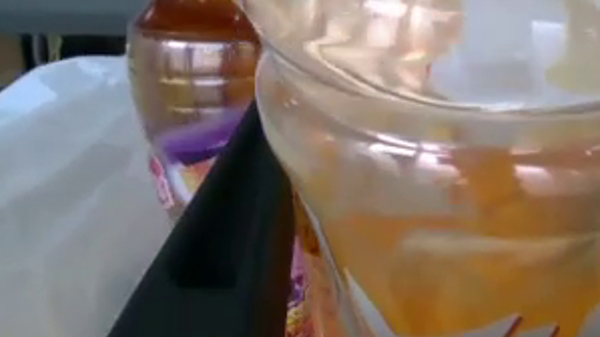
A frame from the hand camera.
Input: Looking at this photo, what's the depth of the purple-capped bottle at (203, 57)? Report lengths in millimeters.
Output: Around 204 millimeters.
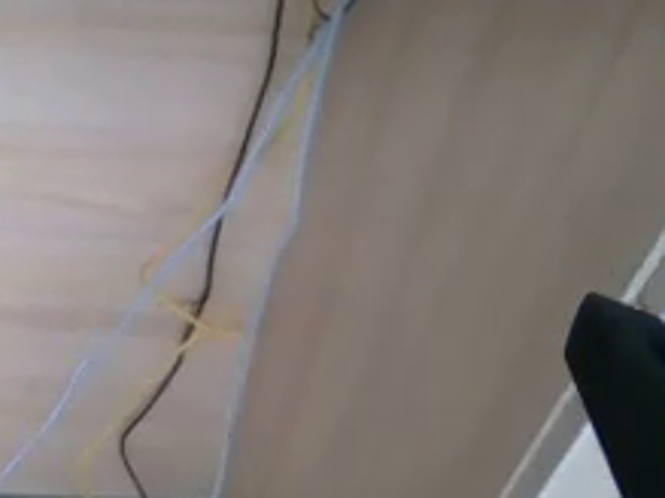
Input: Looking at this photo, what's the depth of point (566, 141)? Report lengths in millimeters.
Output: Around 497 millimeters.
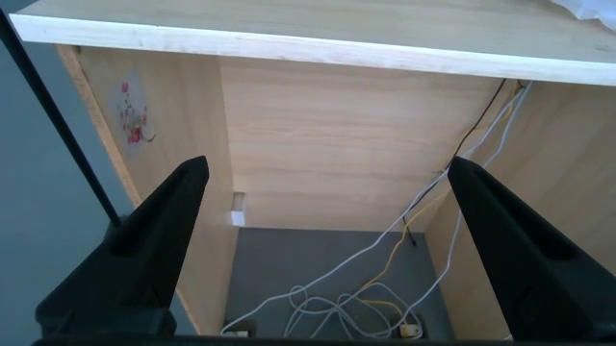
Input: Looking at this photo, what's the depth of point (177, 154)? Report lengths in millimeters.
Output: Around 505 millimeters.
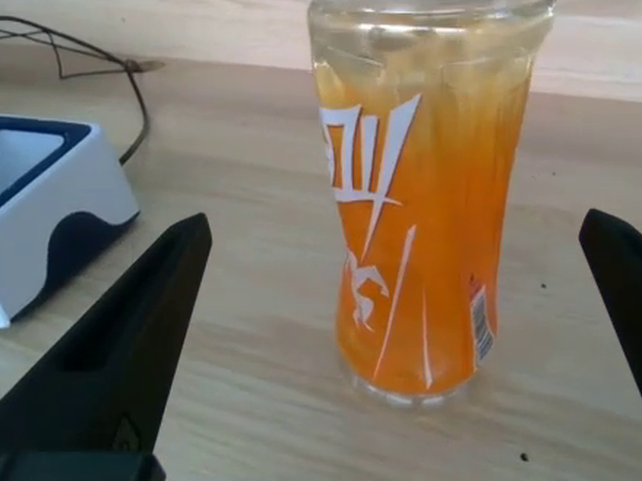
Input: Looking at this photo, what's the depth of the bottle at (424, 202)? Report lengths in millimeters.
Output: Around 132 millimeters.
